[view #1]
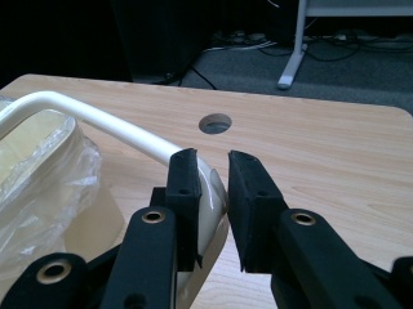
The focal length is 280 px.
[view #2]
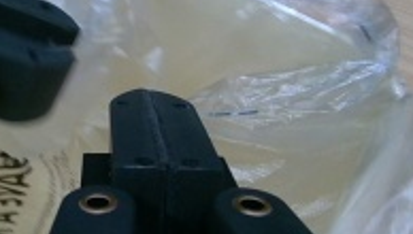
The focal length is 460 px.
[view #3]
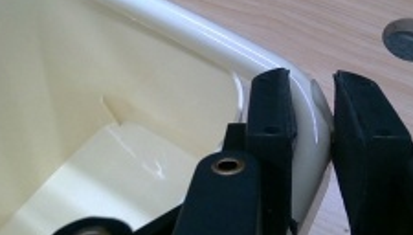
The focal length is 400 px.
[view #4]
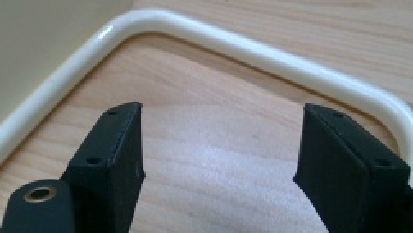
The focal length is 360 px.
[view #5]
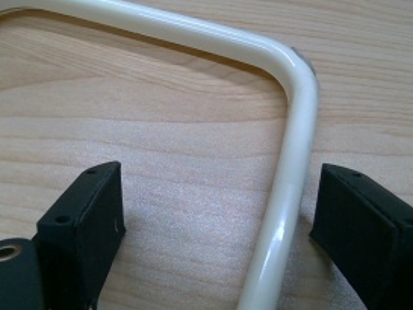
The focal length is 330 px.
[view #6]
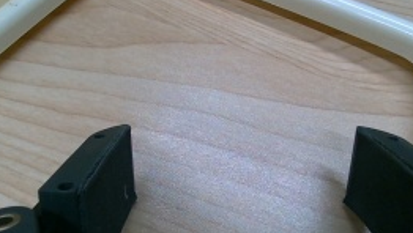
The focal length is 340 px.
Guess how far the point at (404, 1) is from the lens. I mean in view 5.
17.8cm.
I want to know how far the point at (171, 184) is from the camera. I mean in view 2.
7.8cm.
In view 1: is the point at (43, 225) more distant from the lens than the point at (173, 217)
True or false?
True.
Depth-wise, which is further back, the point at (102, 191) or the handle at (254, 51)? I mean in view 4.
The handle at (254, 51).
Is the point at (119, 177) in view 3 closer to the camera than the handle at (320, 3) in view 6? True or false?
False.
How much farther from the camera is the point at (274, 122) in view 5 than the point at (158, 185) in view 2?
5.3cm.
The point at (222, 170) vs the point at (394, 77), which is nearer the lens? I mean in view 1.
The point at (222, 170).
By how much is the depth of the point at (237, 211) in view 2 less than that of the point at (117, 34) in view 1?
138.1cm.
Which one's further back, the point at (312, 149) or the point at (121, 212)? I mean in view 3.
The point at (121, 212).
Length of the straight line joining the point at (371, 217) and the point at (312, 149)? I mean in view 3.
2.2cm.
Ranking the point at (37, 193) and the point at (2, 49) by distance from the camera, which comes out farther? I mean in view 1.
The point at (2, 49).
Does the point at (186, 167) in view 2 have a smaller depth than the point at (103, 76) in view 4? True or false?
True.
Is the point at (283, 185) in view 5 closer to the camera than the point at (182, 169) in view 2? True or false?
False.
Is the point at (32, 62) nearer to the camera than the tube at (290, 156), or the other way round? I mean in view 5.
The tube at (290, 156).
